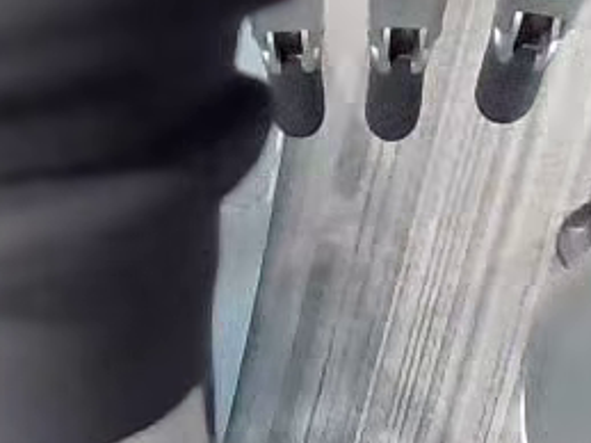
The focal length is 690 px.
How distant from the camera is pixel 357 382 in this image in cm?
65.8

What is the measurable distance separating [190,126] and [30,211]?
0.014 meters

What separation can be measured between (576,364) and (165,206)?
0.454ft

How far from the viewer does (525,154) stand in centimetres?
58.7

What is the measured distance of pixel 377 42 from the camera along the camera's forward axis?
0.155 m

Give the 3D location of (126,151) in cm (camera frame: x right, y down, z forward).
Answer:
(-1.3, -0.6, 5.6)

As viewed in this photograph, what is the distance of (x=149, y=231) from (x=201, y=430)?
0.027 metres

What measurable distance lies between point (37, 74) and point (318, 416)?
65.9 centimetres

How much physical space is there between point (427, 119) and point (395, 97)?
0.465 metres

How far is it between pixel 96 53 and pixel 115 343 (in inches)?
0.98

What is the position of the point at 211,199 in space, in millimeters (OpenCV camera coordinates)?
(-7, -2, 63)

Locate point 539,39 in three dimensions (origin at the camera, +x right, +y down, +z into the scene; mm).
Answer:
(54, -40, 146)

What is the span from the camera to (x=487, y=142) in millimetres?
604

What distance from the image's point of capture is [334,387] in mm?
670

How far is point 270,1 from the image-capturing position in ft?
0.208

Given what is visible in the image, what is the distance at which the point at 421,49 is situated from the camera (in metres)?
0.159

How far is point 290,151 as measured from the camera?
699mm

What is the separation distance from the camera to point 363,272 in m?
0.658
